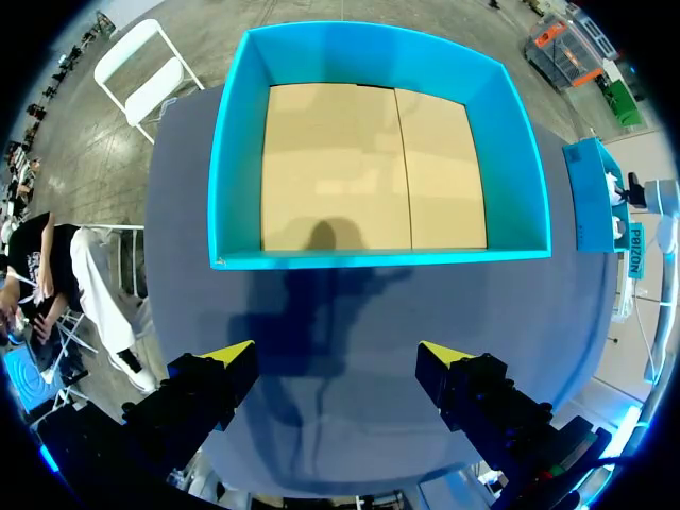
Input: i need the depth for the surface at (524, 260)
No need to be exact.
Output: 33 centimeters
Input: For this image, is the surface at (196, 351) less than 10 centimeters away from the camera?
Output: no
Input: Tell me how much more distant the surface at (337, 175) is than the surface at (225, 152). No need to be exact.
Output: 13 centimeters
Input: Depth estimate for the surface at (491, 145), please. No need to be exact.
Output: 27 centimeters
Input: Could you estimate how far the surface at (287, 207) is from the camera? No need to be exact.
Output: 30 centimeters
